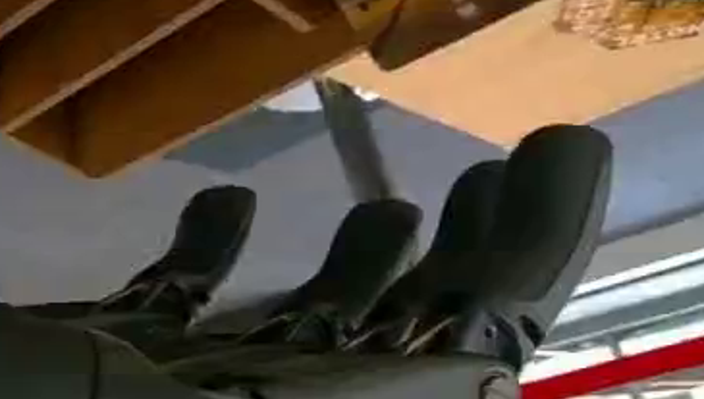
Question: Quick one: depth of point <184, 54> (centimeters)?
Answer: 27.6 centimeters

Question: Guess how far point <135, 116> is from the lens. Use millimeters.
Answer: 280 millimeters

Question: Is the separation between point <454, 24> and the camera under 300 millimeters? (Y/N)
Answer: Y

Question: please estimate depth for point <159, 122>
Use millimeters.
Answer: 276 millimeters

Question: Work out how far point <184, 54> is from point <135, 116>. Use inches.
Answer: 1.0 inches

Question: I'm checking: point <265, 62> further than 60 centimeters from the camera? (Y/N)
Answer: N

